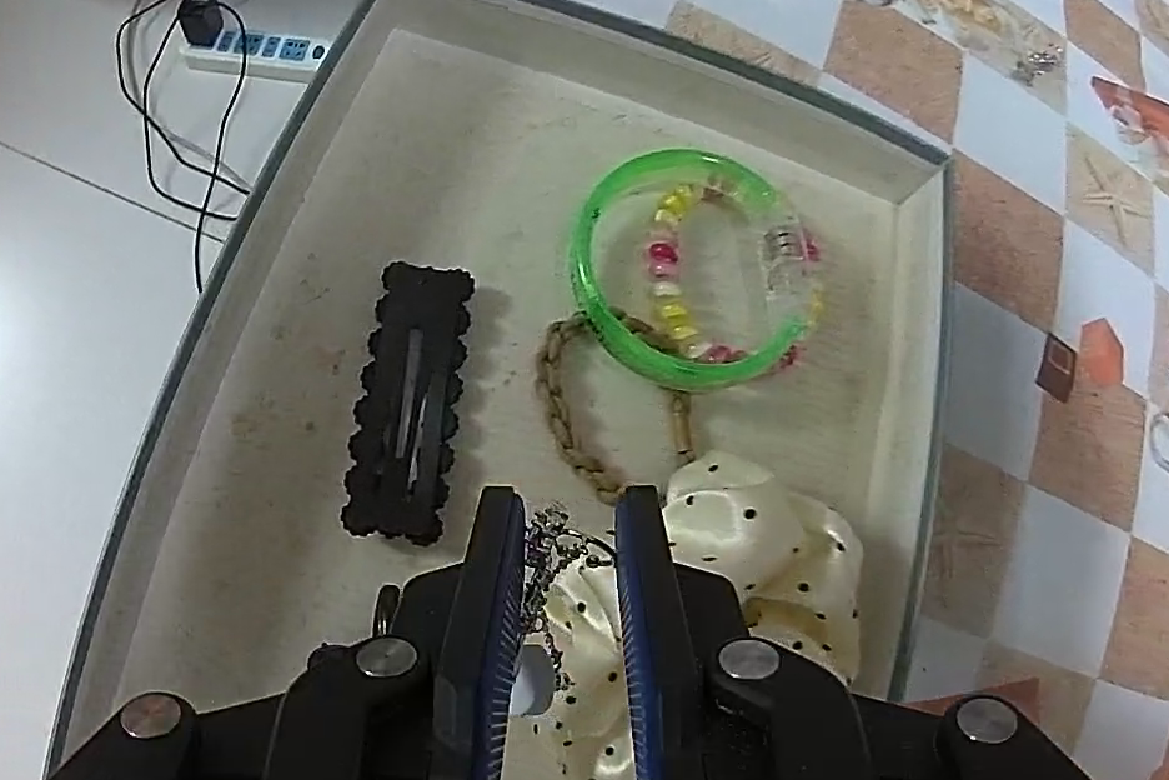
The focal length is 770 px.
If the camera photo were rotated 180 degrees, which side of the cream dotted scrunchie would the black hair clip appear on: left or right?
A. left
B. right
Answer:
B. right
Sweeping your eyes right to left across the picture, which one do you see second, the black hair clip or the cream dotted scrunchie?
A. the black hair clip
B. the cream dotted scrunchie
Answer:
A. the black hair clip
